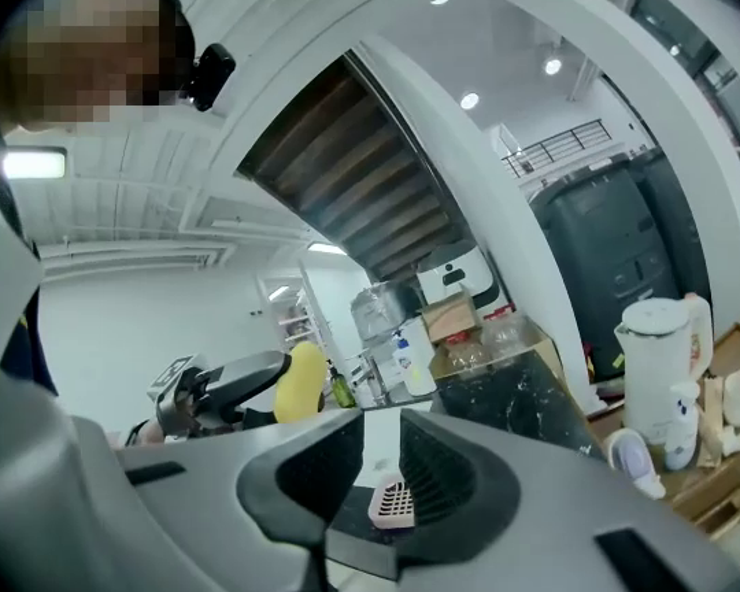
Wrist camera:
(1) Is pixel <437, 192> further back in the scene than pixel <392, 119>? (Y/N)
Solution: Y
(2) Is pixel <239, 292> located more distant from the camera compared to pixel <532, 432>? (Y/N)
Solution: Y
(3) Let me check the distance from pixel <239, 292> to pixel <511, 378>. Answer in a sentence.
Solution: My estimate is 3.02 metres.
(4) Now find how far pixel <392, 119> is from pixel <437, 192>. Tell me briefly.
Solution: Approximately 0.84 metres.
